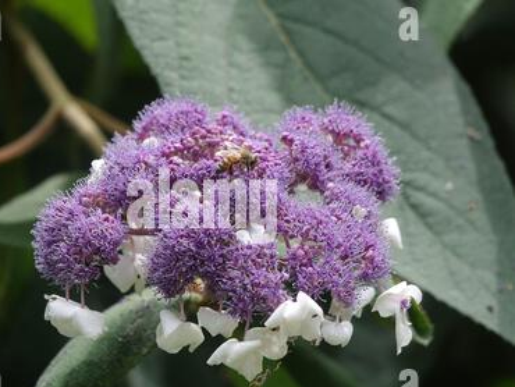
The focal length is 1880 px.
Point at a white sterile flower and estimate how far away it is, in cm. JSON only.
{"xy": [398, 309], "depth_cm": 59.7}
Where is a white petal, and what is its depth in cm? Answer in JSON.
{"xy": [74, 318], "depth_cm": 58.4}
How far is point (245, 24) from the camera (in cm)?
74.9
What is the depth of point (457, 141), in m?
0.728
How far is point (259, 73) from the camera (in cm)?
72.7
